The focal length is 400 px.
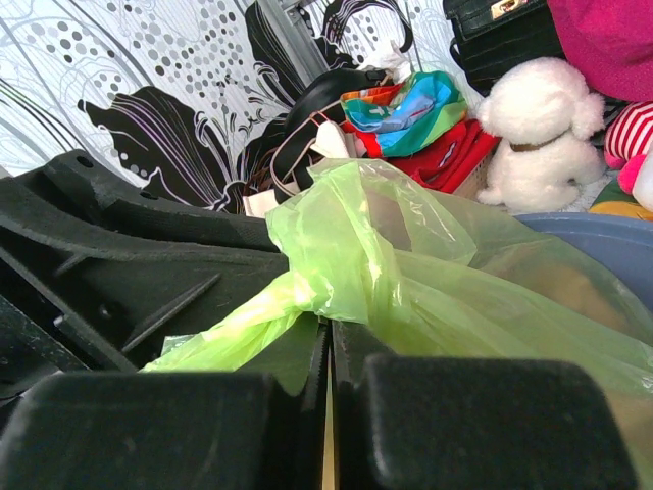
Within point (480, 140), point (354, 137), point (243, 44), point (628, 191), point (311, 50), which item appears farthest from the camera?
point (311, 50)

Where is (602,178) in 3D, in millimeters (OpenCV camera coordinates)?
(397, -105, 567)

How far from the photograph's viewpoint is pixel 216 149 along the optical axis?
727mm

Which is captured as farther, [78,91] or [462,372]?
[78,91]

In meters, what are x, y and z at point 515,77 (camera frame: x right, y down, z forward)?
(0.239, -0.221, 0.500)

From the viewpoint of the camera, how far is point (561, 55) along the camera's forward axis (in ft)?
1.642

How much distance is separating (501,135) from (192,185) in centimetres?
51.0

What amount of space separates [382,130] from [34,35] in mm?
498

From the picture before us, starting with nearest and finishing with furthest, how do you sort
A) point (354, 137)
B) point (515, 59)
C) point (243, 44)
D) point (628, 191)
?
point (628, 191)
point (515, 59)
point (354, 137)
point (243, 44)

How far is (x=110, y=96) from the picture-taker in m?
0.596

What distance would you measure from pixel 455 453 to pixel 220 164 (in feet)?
2.484

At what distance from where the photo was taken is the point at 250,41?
29.57 inches

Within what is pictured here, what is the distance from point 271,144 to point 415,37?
1.091ft

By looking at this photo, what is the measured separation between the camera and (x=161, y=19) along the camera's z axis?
2.079 ft

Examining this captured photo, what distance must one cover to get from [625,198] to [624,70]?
148 mm

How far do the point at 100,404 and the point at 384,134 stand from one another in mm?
630

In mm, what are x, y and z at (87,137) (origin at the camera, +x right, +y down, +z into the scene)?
(-357, -168, 581)

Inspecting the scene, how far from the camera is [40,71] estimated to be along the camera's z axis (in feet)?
1.751

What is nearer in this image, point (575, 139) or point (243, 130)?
point (575, 139)

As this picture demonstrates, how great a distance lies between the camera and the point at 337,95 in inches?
26.70

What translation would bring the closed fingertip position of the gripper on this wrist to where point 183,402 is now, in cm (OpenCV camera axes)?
(-1.2, -0.6, -11.6)

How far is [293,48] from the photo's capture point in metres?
0.805

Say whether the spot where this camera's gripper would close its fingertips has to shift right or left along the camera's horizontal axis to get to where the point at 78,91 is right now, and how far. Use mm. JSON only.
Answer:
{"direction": "left", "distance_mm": 361}

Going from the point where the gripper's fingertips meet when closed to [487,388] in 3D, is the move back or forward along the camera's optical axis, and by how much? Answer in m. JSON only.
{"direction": "back", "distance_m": 0.116}

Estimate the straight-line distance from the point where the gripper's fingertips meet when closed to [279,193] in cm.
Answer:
54.9

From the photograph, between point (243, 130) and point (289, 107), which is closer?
point (243, 130)

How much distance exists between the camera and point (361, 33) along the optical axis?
2.369 feet
